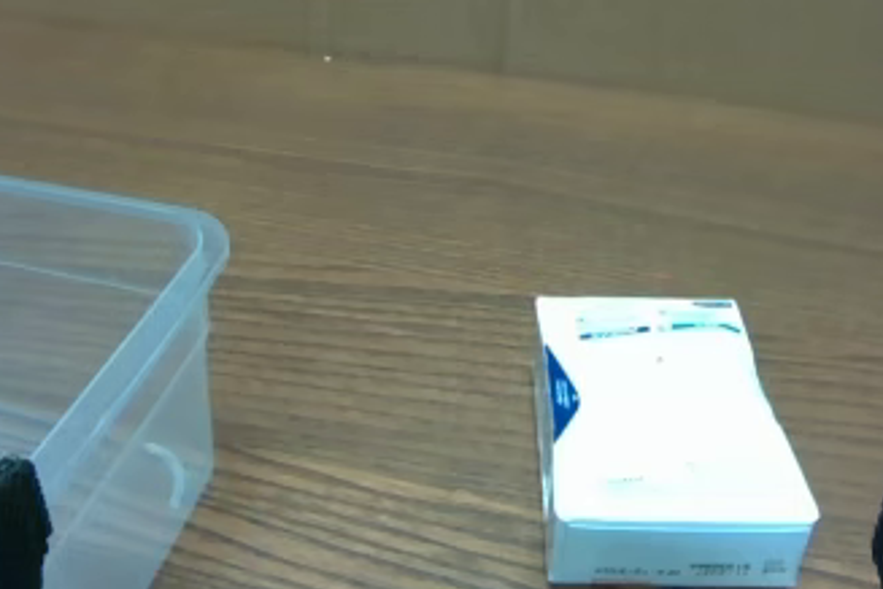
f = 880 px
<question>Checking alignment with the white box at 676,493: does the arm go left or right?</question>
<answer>right</answer>
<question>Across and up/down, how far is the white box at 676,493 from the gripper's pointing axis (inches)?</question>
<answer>2.7in to the right, 4.9in down</answer>
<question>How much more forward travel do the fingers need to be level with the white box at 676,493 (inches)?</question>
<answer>5.3in</answer>
